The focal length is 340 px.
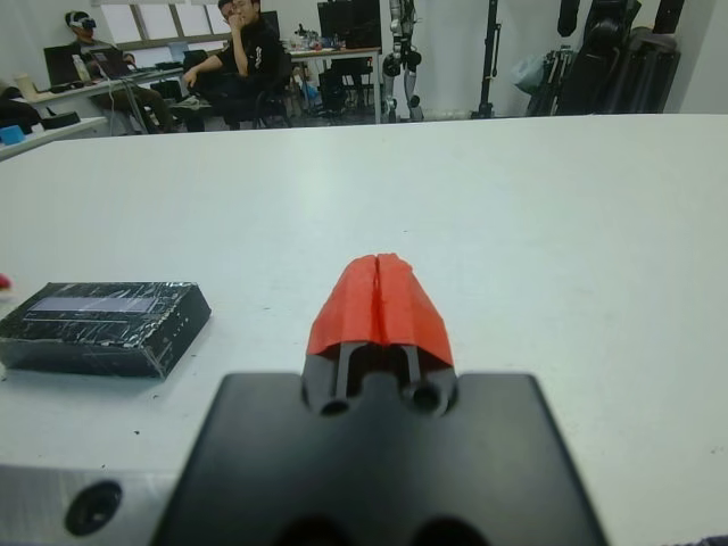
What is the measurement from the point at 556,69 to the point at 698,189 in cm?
211.5

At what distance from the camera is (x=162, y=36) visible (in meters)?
3.081

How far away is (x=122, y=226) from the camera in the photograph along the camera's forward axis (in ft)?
1.134

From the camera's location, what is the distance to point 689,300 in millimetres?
199

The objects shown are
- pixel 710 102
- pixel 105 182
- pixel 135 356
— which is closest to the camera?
pixel 135 356

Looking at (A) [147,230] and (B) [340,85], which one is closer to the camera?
(A) [147,230]

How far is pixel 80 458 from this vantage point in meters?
0.145

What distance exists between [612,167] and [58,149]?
100.0 centimetres

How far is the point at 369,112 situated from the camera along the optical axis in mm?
3098

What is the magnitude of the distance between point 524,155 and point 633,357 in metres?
0.350

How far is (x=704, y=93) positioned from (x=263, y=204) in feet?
7.889

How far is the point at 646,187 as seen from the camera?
0.335 m

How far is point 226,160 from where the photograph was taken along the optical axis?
51.5cm

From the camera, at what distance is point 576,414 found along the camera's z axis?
0.481 feet

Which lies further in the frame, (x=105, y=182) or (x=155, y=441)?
(x=105, y=182)

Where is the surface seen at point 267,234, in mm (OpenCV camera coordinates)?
(-97, -54, 308)

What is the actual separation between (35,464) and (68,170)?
1.983 feet

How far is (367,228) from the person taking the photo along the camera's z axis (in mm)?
305

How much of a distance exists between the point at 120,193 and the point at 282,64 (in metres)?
2.171

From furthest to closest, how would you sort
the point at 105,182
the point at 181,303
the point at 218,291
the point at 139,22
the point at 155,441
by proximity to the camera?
the point at 139,22 > the point at 105,182 > the point at 218,291 > the point at 181,303 > the point at 155,441

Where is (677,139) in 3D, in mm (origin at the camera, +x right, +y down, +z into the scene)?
(413, -213, 454)

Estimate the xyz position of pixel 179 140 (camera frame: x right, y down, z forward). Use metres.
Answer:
(-0.380, -0.299, 0.656)

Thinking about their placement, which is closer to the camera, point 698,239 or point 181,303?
point 181,303
